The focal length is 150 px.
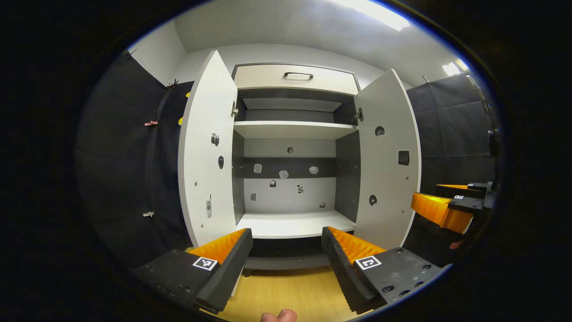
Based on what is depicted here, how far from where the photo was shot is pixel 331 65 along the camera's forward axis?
0.911 metres

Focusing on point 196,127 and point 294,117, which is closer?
point 196,127

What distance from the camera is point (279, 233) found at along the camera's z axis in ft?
1.563

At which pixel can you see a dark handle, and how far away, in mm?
(299, 73), 425 mm

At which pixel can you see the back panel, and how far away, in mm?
[286,174], 711 mm

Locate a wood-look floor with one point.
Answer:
[291,292]

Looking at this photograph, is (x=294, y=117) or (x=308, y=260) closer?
(x=308, y=260)

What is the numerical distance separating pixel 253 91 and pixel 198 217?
1.550ft

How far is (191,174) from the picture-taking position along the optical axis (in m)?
0.206

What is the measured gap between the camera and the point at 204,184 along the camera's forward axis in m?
0.256

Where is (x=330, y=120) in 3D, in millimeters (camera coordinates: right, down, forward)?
(240, -255, 707)

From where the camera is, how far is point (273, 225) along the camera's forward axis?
543 millimetres

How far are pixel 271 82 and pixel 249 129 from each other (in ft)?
0.720

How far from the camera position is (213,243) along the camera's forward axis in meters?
0.102

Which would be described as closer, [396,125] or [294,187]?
[396,125]

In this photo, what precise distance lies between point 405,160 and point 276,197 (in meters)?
0.601

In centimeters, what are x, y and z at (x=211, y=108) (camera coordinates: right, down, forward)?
(-16.6, -13.8, 26.9)

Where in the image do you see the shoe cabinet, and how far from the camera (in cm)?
[292,223], 56.2 cm

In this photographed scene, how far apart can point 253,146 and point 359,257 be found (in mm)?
683

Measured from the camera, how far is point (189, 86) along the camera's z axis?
2.269ft

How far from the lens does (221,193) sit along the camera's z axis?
346mm
